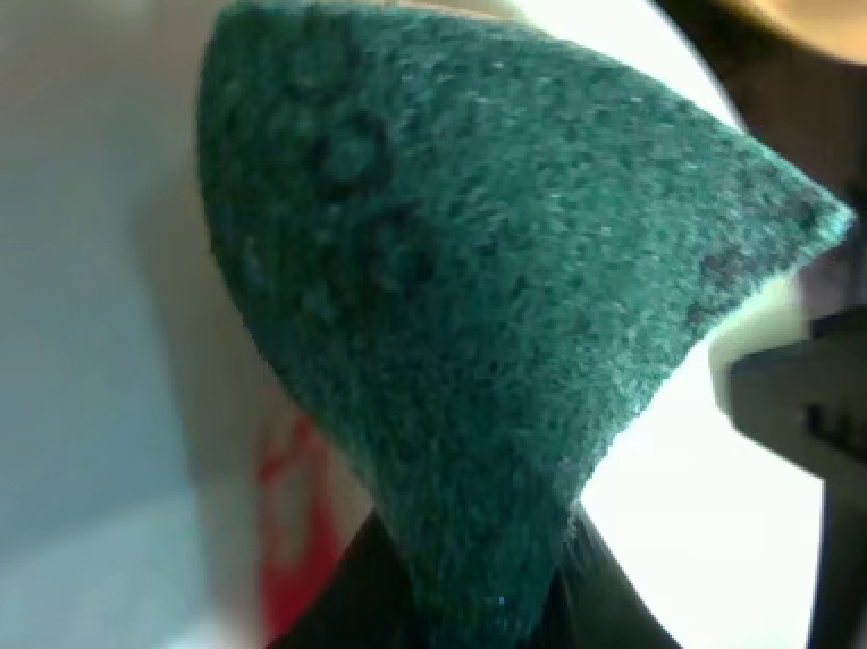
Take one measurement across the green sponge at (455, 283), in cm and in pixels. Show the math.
Physical size ≈ 6.0 cm
Endpoints: (200, 83), (632, 422)
Size in pixels = √((632 − 200)² + (422 − 83)²) = 549 px
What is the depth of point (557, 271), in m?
0.073
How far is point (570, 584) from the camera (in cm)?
6.4
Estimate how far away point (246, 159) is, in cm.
7.9
